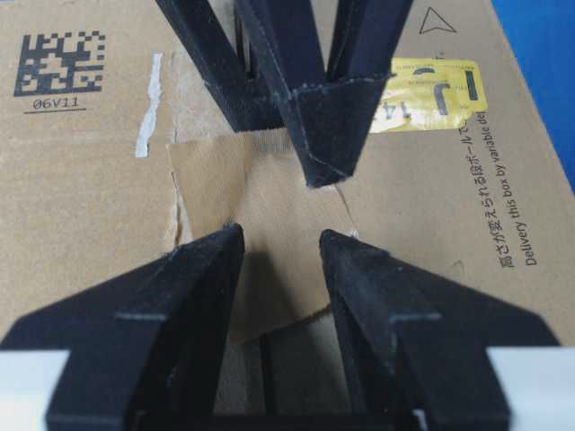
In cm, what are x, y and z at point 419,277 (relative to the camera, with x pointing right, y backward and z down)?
(2.5, -10.7, 1.0)

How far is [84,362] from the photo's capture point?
0.241ft

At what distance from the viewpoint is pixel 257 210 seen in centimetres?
17.7

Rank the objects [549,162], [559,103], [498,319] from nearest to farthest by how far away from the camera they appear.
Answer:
[498,319] → [549,162] → [559,103]

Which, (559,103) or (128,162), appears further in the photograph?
(559,103)

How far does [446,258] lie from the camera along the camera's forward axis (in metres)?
0.17

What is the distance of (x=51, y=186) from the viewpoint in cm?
18.3

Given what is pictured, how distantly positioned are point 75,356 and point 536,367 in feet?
0.19

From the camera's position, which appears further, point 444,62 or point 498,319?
point 444,62

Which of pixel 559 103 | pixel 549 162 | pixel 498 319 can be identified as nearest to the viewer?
pixel 498 319

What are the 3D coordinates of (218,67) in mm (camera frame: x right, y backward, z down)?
(-17, -151, -40)

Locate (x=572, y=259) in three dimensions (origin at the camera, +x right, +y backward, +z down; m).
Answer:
(0.087, -0.175, 0.011)

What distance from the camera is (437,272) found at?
0.562ft

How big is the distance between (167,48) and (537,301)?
0.15 meters

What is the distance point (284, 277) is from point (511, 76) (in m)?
0.12

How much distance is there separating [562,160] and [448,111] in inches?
6.14

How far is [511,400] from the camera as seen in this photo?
68 mm

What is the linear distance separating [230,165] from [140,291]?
3.54 inches

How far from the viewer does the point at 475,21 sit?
0.739ft

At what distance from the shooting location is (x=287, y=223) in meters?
0.17

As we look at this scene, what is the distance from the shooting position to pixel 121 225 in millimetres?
177

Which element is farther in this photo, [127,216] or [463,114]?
[463,114]
